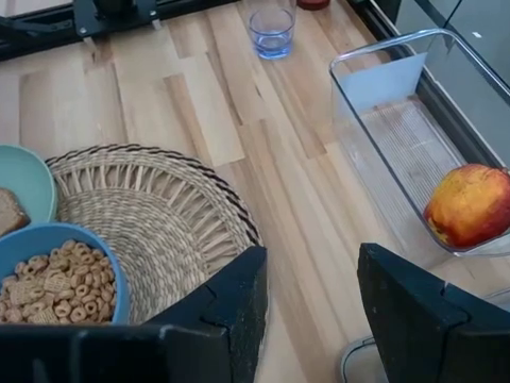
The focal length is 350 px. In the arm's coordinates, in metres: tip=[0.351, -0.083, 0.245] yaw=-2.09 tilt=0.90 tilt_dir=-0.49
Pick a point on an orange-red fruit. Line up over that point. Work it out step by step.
Orange-red fruit: at (474, 204)
Going straight down, the gripper lands at: (305, 352)
Error right in the image: about 0.158 m
Error up in the image: about 0.116 m
Image right, in the arm's axes = (cos(yaw), sin(yaw)) = (cos(-2.09), sin(-2.09)) = (-0.496, -0.868)
Image up, in the arm's axes = (-sin(yaw), cos(yaw)) = (0.868, -0.496)
Move = error right * image right + error up * image up = 0.158 * (-0.496, -0.868) + 0.116 * (0.868, -0.496) = (0.022, -0.195) m
Target = tip + move = (0.351, -0.083) + (0.022, -0.195) = (0.373, -0.278) m
Distance to move = sqrt(0.022^2 + (-0.195)^2) = 0.196 m
Lined up already (within 0.02 m)? 0.196 >= 0.02, so no
